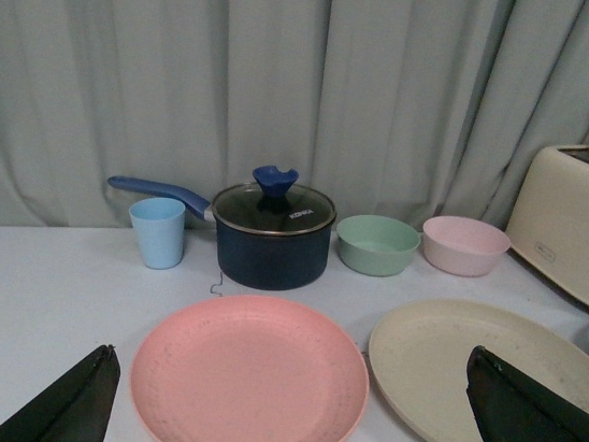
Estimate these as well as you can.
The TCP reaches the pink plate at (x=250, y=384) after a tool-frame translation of 0.002 m left, 0.255 m down and 0.233 m forward.
